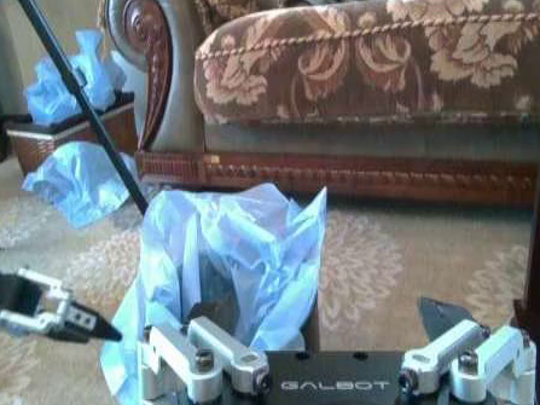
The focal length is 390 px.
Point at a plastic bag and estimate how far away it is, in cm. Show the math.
Location: (76, 178)
Edges: (50, 154), (104, 215)
Apparent span = √((104 - 50)² + (215 - 154)²) = 81 px
Physical span ≈ 29.9 cm
Depth = focal length · physical span / apparent span = 390 · 29.9 / 81 = 144.0 cm
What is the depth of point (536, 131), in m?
0.946
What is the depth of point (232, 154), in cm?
123.2
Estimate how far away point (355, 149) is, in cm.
110.6
